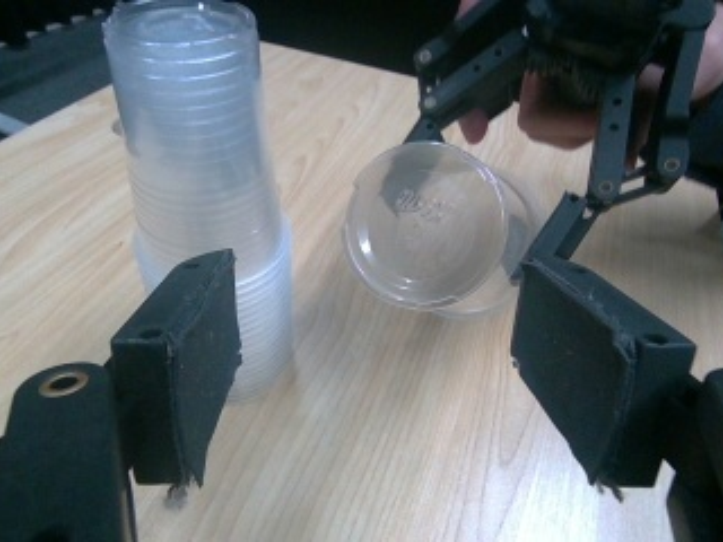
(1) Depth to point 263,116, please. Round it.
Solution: approx. 0.18 m
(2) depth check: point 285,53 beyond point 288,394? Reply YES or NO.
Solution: YES
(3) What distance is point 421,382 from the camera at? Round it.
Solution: approx. 0.28 m
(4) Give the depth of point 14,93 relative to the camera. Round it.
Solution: approx. 1.73 m
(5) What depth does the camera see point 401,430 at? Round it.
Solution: approx. 0.26 m
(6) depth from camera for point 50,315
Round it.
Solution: approx. 0.29 m
